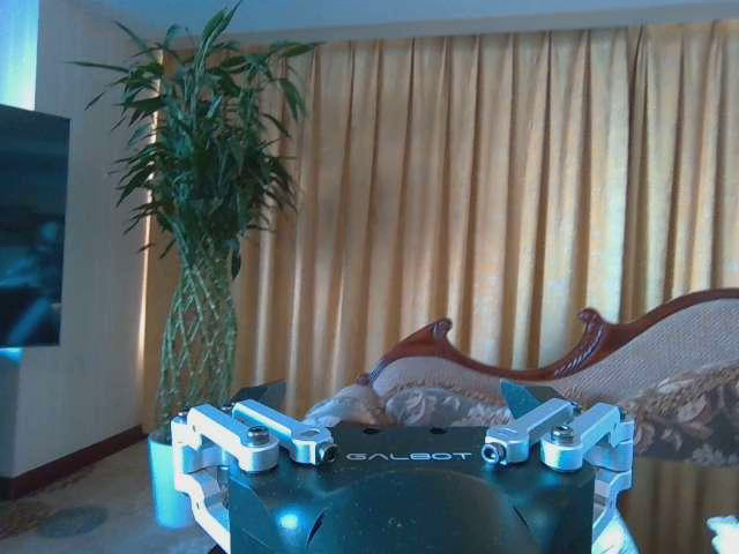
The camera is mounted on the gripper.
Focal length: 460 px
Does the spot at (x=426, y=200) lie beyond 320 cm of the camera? No.
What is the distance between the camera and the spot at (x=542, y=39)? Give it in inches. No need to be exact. 91 in.
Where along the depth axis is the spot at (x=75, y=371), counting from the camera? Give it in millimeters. 2284 mm.
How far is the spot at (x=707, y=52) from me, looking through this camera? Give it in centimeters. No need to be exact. 219 cm.
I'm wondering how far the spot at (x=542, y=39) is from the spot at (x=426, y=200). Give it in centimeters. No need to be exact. 100 cm.
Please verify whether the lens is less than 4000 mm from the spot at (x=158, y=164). Yes.
